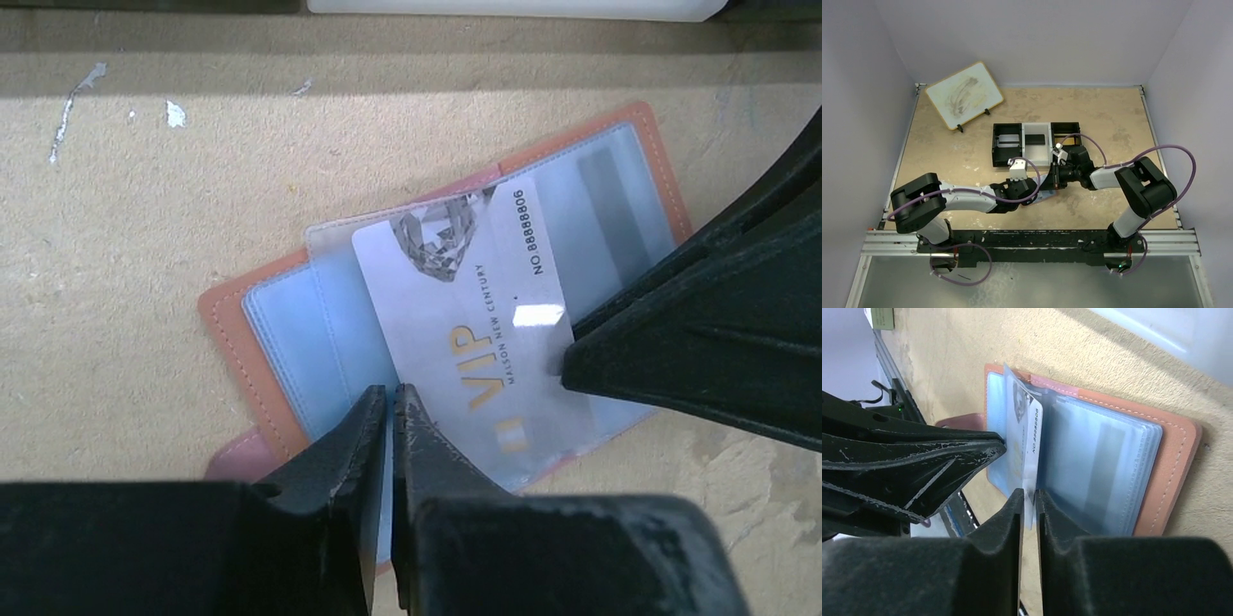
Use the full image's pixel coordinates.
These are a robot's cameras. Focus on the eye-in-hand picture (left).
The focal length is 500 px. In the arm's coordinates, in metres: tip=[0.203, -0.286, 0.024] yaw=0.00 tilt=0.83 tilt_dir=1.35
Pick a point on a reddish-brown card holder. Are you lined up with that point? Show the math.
Reddish-brown card holder: pixel (285, 347)
Where the gripper would land if lowered vertically: (383, 389)
Offset right in the picture ≈ -0.030 m
Offset up in the picture ≈ 0.014 m
Picture right, in the arm's axes = (cos(yaw), sin(yaw)) = (cos(0.00), sin(0.00)) = (1.000, 0.000)
Picture up, in the arm's axes = (-sin(yaw), cos(yaw)) = (0.000, 1.000)
Move = offset right * picture right + offset up * picture up = -0.030 * (1.000, 0.000) + 0.014 * (0.000, 1.000) = (-0.030, 0.014) m
New position = tip + move = (0.203, -0.286) + (-0.030, 0.014) = (0.173, -0.272) m
Length of the move = sqrt((-0.030)^2 + 0.014^2) = 0.033 m
Lined up (within 0.02 m)? 0.033 >= 0.02, so no
